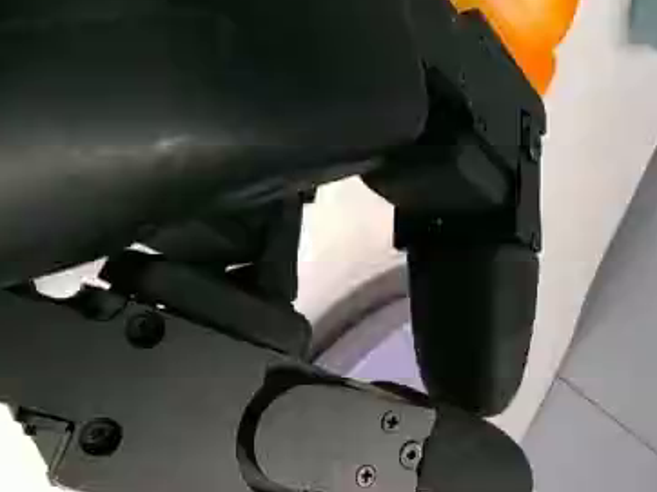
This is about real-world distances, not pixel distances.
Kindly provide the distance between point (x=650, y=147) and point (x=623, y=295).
0.121 m

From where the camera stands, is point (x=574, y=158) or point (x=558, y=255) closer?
point (x=574, y=158)

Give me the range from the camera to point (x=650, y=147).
0.495 m

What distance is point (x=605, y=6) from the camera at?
0.330 m

